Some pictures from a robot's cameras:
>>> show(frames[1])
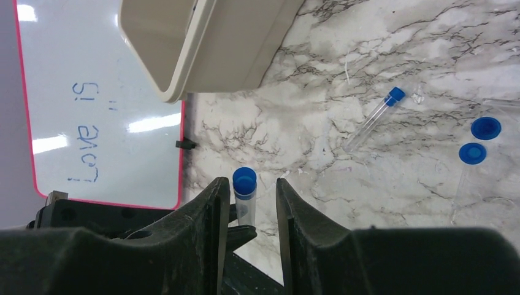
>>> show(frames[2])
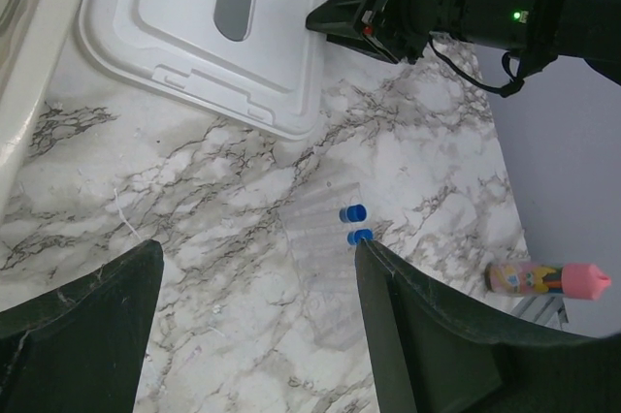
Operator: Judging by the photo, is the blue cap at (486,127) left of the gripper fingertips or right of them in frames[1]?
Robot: right
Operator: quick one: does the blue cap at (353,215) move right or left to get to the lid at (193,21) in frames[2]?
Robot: left
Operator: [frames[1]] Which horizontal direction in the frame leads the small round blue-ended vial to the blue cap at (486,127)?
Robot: right
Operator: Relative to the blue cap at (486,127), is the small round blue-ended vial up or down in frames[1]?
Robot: down
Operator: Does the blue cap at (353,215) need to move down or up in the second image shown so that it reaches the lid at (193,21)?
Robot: up
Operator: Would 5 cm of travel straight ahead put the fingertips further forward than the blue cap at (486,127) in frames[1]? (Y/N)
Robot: Y
